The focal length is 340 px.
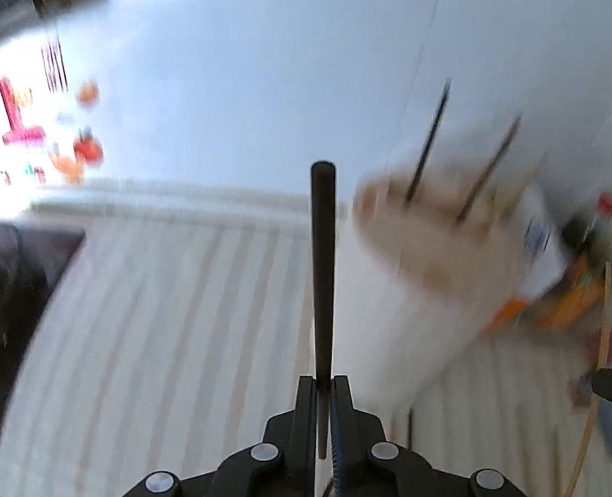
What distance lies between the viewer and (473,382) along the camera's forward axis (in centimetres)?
35.6

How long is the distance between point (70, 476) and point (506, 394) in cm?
52.8

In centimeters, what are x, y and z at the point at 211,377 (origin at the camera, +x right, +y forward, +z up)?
(-10.3, 33.2, -13.6)

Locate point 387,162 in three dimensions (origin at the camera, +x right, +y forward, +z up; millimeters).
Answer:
(98, 395, 107)

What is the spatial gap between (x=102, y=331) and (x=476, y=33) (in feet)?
1.75

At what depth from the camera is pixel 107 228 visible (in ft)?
1.51

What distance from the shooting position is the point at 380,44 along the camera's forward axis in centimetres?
29.5

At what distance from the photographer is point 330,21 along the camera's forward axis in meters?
0.28

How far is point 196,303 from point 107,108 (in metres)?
0.29

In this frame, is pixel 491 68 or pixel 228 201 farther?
pixel 228 201

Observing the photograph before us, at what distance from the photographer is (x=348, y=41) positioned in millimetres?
298

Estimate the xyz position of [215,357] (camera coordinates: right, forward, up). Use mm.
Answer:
(-101, 349, -118)

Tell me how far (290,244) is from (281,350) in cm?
16.2

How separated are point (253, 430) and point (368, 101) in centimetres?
36.7

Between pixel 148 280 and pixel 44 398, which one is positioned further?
pixel 148 280

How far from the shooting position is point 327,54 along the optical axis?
310 millimetres

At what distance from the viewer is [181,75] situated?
0.34m

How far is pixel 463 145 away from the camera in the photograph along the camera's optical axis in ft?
1.18

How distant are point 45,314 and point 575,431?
0.76 metres

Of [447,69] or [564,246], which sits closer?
[447,69]

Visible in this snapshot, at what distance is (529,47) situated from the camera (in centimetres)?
25.4
